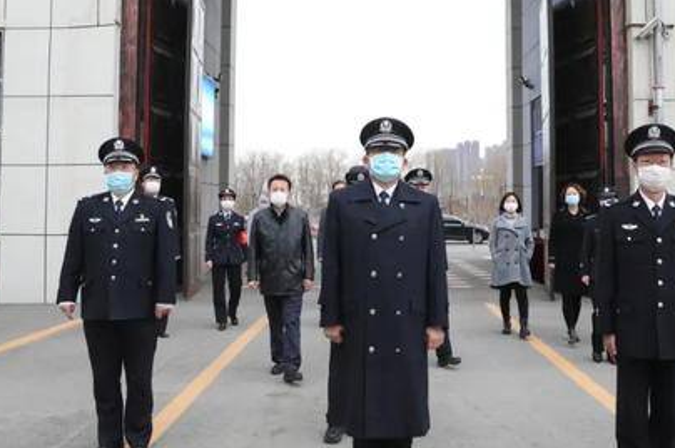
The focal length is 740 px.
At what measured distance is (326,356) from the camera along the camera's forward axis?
8340 mm

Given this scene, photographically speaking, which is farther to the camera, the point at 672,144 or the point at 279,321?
the point at 279,321

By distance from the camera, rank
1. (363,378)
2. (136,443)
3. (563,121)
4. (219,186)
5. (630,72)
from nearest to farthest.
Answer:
(363,378) < (136,443) < (630,72) < (563,121) < (219,186)

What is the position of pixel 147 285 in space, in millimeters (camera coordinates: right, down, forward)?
(-1226, 392, 4929)

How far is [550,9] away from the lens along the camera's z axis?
48.6ft

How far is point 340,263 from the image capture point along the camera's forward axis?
3.91 meters

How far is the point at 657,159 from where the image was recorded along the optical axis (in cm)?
391

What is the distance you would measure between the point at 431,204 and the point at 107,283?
2203mm

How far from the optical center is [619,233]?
3.89 m

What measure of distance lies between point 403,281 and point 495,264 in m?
5.74

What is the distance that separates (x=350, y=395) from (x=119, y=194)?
2174 mm

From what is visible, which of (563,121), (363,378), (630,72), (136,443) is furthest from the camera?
(563,121)

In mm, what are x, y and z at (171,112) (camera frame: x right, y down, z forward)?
(-3152, -2121, 14261)

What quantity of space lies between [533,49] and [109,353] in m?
16.7

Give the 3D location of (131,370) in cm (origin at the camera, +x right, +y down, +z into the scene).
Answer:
(-133, 94, 494)

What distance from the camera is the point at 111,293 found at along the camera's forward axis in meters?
4.80

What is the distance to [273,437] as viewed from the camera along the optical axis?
17.3 feet

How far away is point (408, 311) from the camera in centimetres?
380

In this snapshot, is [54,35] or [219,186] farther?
[219,186]

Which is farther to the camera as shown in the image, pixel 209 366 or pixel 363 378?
pixel 209 366

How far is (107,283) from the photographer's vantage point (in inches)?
190

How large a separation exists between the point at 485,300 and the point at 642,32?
17.7 feet

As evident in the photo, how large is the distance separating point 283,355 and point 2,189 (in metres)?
7.51
